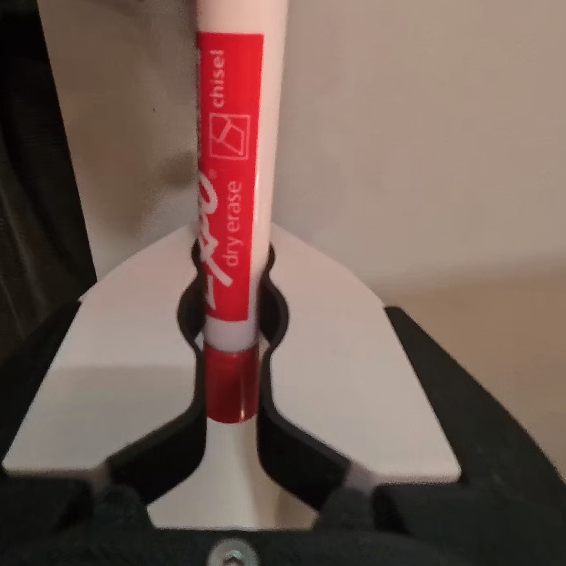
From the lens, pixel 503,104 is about 0.163 m away.
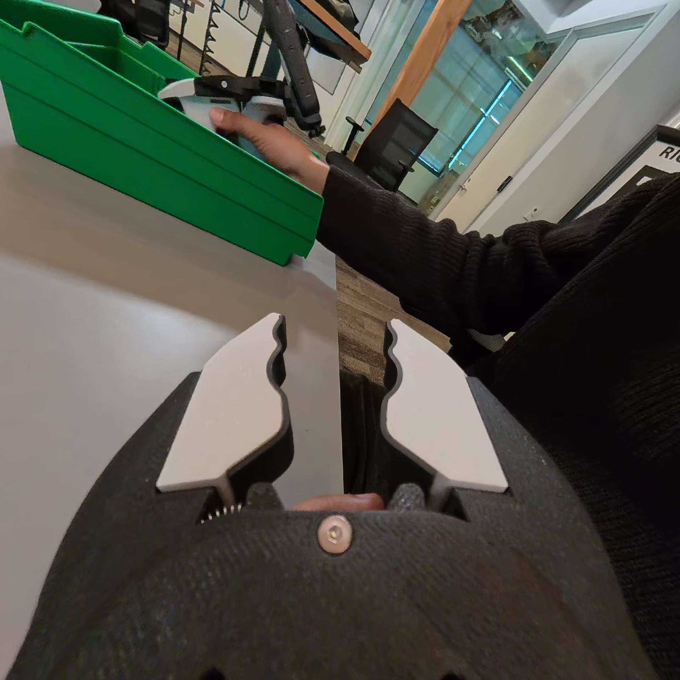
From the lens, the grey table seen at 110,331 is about 0.193 m away.
